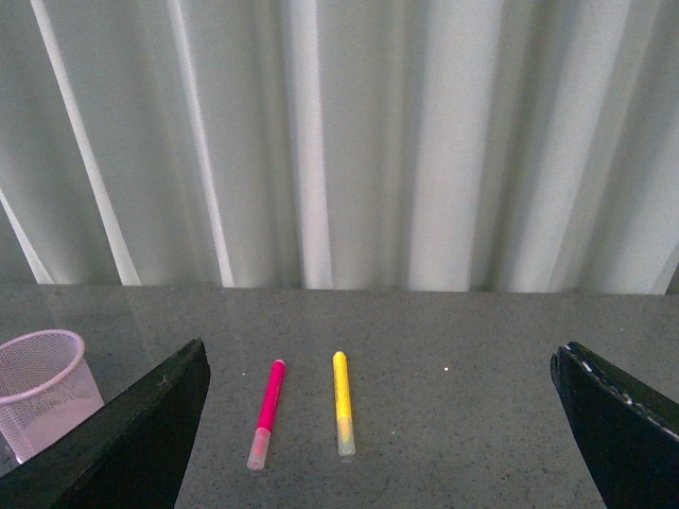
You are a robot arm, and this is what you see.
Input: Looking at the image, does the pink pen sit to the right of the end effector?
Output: no
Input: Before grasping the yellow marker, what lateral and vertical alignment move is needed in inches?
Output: left: 0.2 inches, then down: 11.1 inches
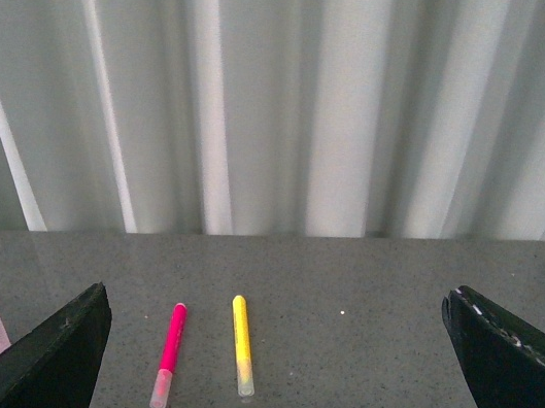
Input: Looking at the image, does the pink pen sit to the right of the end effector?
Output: no
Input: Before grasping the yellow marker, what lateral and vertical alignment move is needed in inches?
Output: left: 0.1 inches, then down: 11.2 inches
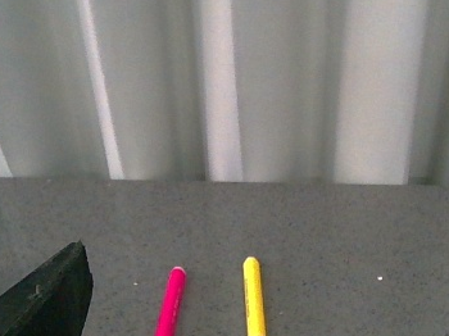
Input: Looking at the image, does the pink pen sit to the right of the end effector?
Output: no
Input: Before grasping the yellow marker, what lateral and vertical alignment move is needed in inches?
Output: left: 0.1 inches, then down: 11.1 inches
